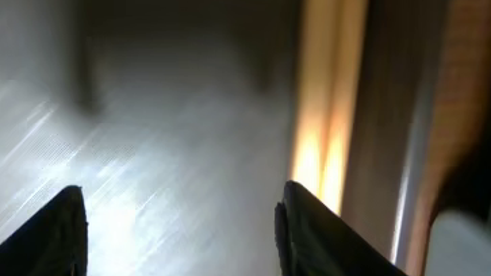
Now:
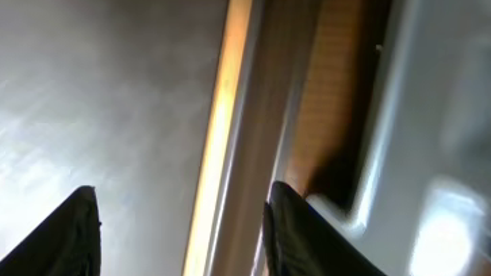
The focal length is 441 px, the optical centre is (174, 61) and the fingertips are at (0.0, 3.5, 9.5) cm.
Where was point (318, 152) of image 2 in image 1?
[450, 152]
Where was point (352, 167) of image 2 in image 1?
out of view
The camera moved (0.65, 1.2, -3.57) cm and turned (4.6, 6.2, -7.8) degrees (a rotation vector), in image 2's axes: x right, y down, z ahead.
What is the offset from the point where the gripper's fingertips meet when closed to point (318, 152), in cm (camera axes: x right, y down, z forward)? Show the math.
Match in image 1: (450, 152)
Lens distortion: small
Corrected for the turn = (450, 152) rotated by (-4.6, -6.2, 7.8) degrees = (377, 216)
Disparity in y = 216 − 152 = 64 px
Pixels from centre = 216 − 61 = 155 px
Depth = (focal length × move down − pixels from centre × move ahead) ÷ disparity = (441 × 1.2 − 155 × (-3.57)) ÷ 64 = (529.2 − (-553.35)) ÷ 64 = 1082.55 ÷ 64 = 16.9 cm
Right of the camera = (x − centre x) × depth ÷ focal length = (318 − 174) × 16.9 ÷ 441 = 5.5 cm
Down from the camera = (y − centre y) × depth ÷ focal length = (152 − 61) × 16.9 ÷ 441 = 3.5 cm
From the fingertips = (right, down, depth) − fingertips = (5.5, 3.5, 16.9) − (0.0, 3.5, 9.5) = (5.5, 0.0, 7.4) cm
Between the fingers? no
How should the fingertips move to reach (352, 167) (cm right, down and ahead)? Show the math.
Match in image 1: out of view, so can't triangulate
Depth ≈ 16.9 cm
Right of the camera = (x − centre x) × depth ÷ focal length = (352 − 174) × 16.9 ÷ 441 = 6.8 cm
Down from the camera = (y − centre y) × depth ÷ focal length = (167 − 61) × 16.9 ÷ 441 = 4.1 cm
From the fingertips = (right, down, depth) − fingertips = (6.8, 4.1, 16.9) − (0.0, 3.5, 9.5) = (6.8, 0.6, 7.4) cm
Between the fingers? no
